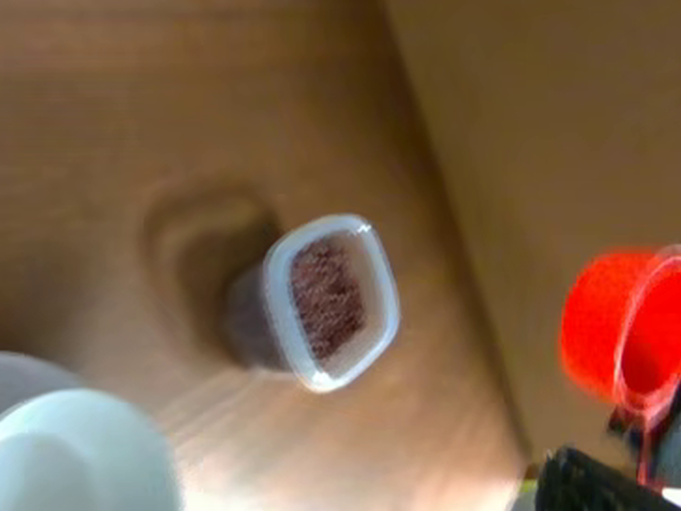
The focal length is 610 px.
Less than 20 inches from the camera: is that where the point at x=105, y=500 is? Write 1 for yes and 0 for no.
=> 1
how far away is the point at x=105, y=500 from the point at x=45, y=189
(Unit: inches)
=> 7.4 inches
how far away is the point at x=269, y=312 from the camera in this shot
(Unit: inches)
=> 16.5 inches
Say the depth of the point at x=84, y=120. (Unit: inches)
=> 15.4 inches
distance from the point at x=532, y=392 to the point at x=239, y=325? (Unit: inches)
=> 24.7 inches
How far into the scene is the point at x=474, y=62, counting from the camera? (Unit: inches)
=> 34.4 inches
